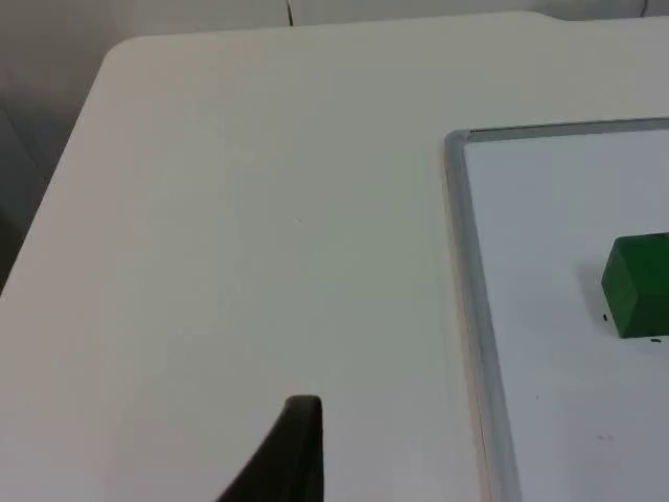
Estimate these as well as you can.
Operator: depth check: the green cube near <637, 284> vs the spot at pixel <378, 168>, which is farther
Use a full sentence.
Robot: Between the green cube near <637, 284> and the spot at pixel <378, 168>, the one lying at greater depth is the spot at pixel <378, 168>.
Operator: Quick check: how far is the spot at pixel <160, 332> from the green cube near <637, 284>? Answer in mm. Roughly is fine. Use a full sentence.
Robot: The Euclidean distance from the spot at pixel <160, 332> to the green cube near <637, 284> measures 324 mm.
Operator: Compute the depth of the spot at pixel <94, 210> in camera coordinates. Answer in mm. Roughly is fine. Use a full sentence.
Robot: Measured from the camera, the spot at pixel <94, 210> is 561 mm away.
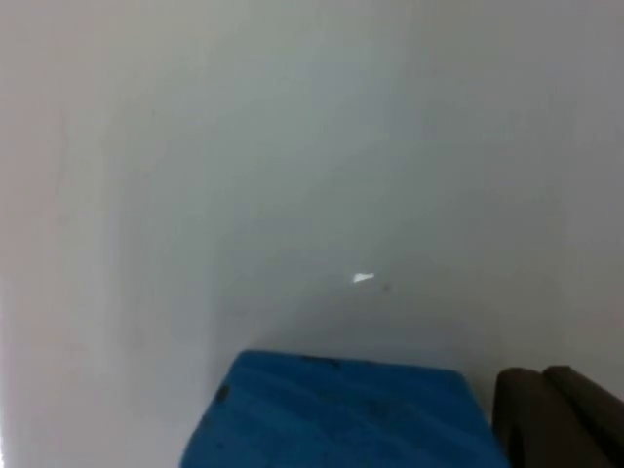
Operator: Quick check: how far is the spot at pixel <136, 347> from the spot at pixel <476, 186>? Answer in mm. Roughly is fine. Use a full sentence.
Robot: The Euclidean distance from the spot at pixel <136, 347> to the spot at pixel <476, 186> measures 87 mm.
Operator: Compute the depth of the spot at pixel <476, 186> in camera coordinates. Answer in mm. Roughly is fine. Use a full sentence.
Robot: Measured from the camera, the spot at pixel <476, 186> is 132 mm away.
